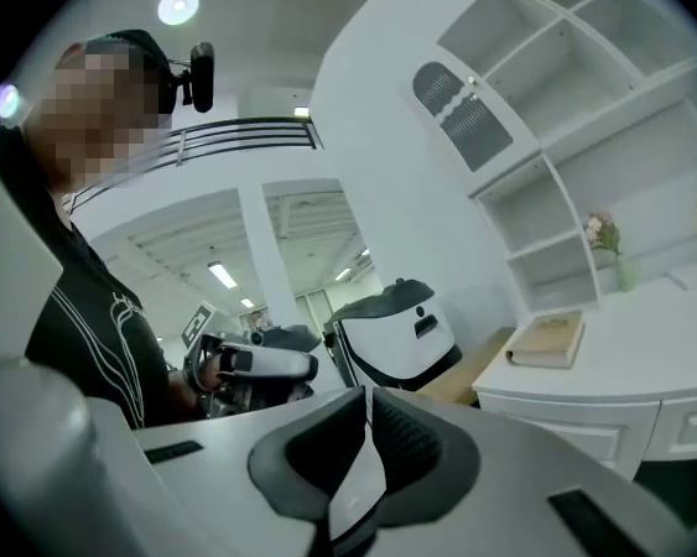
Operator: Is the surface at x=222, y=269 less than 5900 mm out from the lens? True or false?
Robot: True.
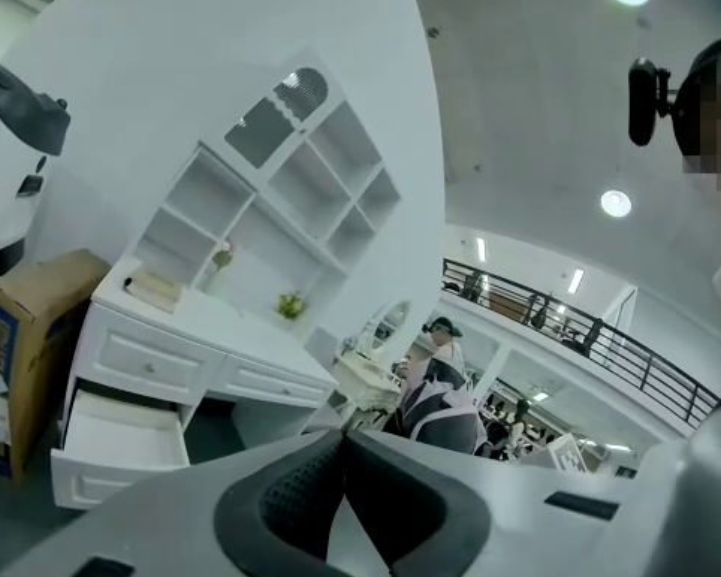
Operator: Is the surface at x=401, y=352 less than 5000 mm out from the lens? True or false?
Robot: True.
